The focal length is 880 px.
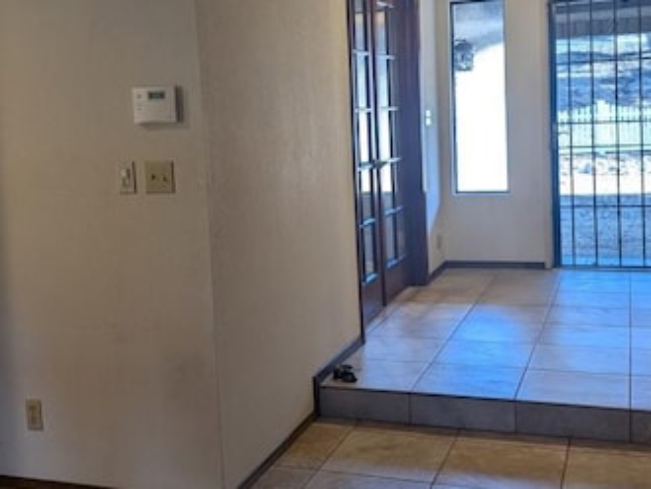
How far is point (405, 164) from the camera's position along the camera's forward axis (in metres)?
5.76

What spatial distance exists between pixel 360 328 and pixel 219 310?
5.40ft

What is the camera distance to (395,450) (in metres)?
3.51

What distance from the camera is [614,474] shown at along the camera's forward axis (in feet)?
10.6

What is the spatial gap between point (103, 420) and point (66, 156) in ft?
3.06

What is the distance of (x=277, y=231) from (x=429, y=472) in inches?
41.5

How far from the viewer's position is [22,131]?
304cm

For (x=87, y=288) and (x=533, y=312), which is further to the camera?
(x=533, y=312)

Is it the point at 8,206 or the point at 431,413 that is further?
the point at 431,413

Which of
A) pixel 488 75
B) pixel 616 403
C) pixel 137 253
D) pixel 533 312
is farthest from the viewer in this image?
pixel 488 75

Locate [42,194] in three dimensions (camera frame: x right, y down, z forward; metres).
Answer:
(-0.99, -0.18, 3.05)

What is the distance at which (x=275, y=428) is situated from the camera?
345cm

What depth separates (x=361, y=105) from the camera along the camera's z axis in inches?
189

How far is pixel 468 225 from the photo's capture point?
6.62 meters

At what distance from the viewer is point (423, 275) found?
19.6ft

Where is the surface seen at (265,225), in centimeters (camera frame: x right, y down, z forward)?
(-23, -7, 334)

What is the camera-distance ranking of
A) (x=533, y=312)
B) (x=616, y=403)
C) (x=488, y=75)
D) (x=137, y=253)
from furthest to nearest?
(x=488, y=75)
(x=533, y=312)
(x=616, y=403)
(x=137, y=253)

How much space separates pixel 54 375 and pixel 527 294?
336 cm

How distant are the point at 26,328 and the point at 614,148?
4.56 metres

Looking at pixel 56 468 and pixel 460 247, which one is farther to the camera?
pixel 460 247

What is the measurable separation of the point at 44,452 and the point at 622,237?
4.61m

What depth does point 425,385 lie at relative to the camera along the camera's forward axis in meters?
3.83

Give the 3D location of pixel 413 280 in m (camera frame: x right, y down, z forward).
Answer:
(0.58, 0.24, 5.95)
